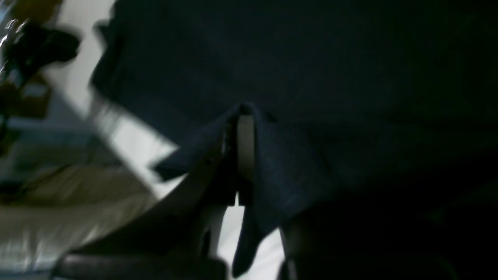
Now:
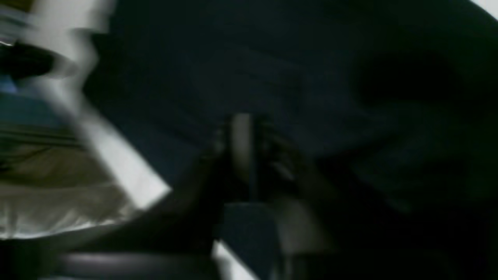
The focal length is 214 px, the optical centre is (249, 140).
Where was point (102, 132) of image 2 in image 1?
[113, 119]
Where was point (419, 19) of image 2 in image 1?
out of view
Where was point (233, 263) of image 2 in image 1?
hidden
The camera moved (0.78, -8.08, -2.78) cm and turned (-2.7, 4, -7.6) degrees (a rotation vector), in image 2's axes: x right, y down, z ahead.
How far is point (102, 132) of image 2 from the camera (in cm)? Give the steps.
Match in image 1: (113, 119)
Lens distortion: small
With the camera's turn undone = (113, 119) rotated by (2.7, -4, 7.6) degrees = (95, 88)
Parallax in y = 88 - 132 = -44 px
Pixels from centre = 88 - 140 = -52 px
Depth = (focal length * move down - pixels from centre * move ahead) / parallax = (214 * (-8.08) - (-52) * (-2.78)) / (-44) = (-1729.12 - 144.56) / (-44) = -1873.68 / (-44) = 42.6 cm
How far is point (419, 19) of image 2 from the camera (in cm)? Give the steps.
Match in image 1: out of view, so can't triangulate
Depth by eye: about 18.6 cm
